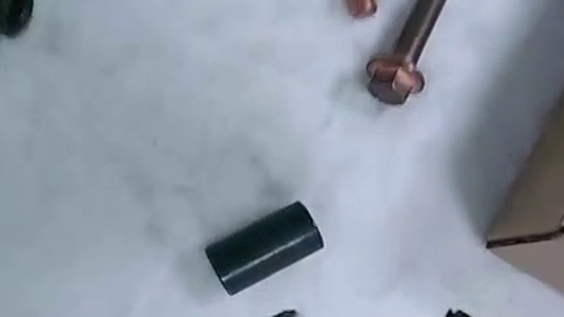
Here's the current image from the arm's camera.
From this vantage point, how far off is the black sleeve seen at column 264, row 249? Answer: roughly 18.3 centimeters
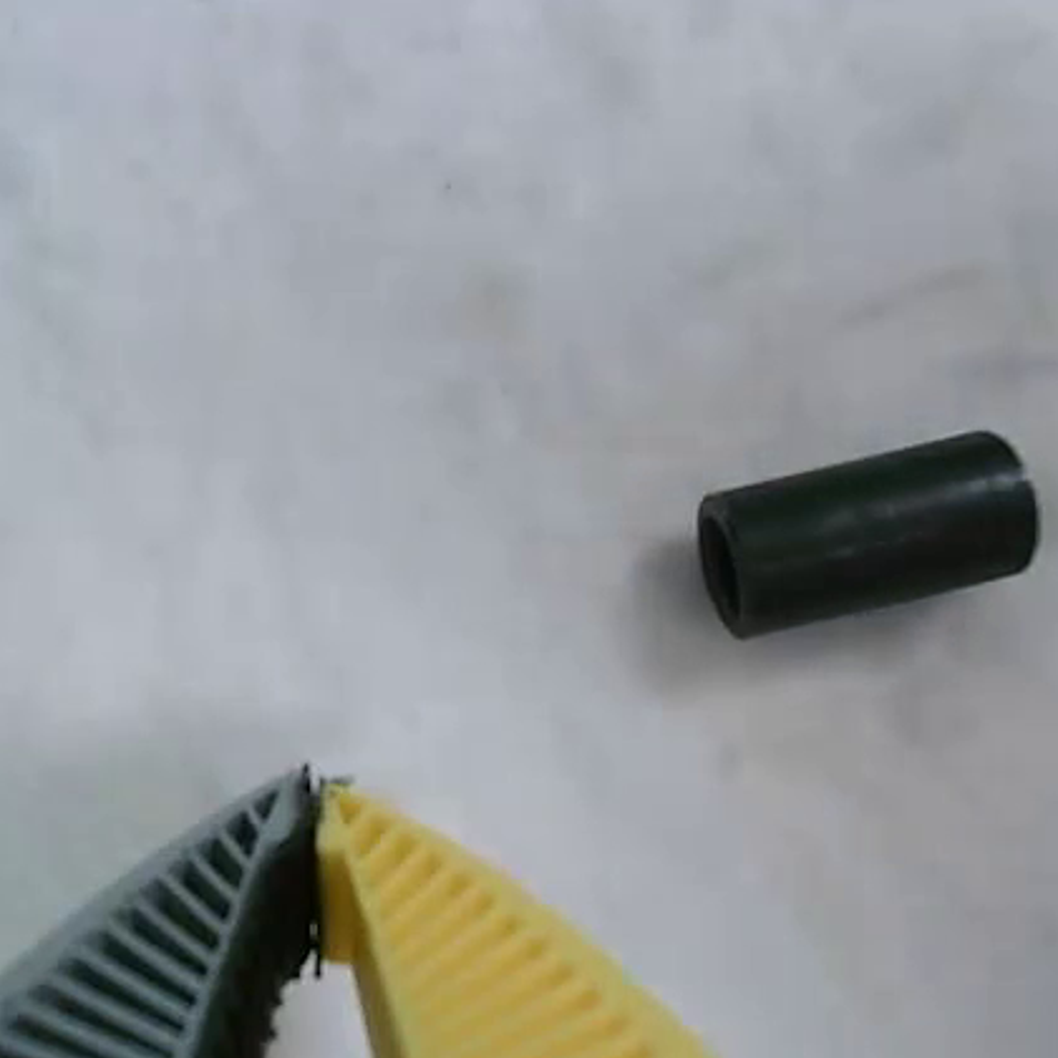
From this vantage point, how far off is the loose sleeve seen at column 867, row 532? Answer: roughly 13.1 centimeters
